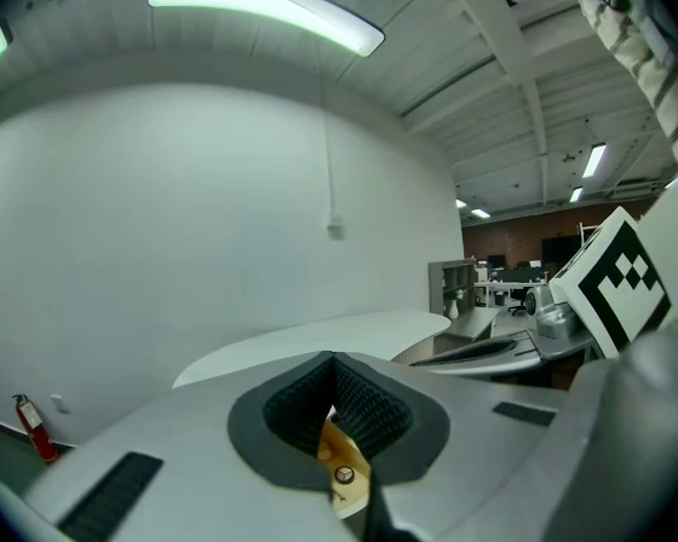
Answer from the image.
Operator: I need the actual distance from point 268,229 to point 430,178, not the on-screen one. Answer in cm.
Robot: about 177.6cm
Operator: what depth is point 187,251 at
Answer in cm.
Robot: about 65.0cm
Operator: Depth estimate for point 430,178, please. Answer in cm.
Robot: about 172.1cm
